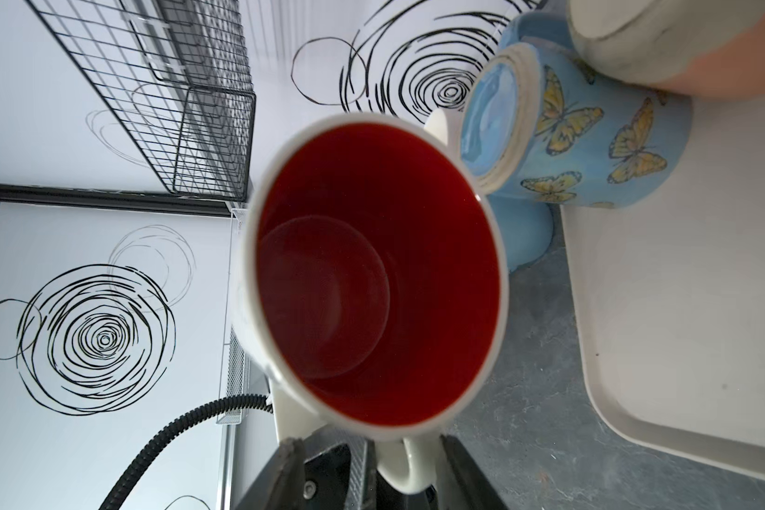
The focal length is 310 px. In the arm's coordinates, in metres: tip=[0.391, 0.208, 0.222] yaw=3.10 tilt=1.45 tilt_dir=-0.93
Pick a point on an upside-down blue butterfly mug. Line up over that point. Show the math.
Upside-down blue butterfly mug: at (609, 141)
Spot straight below the gripper: (427, 450)
Error right in the picture ≈ 0.000 m
Error up in the picture ≈ 0.144 m
Picture right, in the arm's axes = (cos(yaw), sin(yaw)) = (cos(3.10), sin(3.10)) = (-0.999, 0.042)
Picture up, in the arm's axes = (-sin(yaw), cos(yaw)) = (-0.042, -0.999)
Move = error right × picture right + error up × picture up = 0.000 × (-0.999, 0.042) + 0.144 × (-0.042, -0.999) = (-0.006, -0.144) m
Target = tip + move = (0.391, 0.208) + (-0.006, -0.144) = (0.385, 0.064) m
Length of the move = √((-0.006)² + (-0.144)²) = 0.144 m
Lined up before the move (within 0.02 m)? 0.144 ≥ 0.02, so no
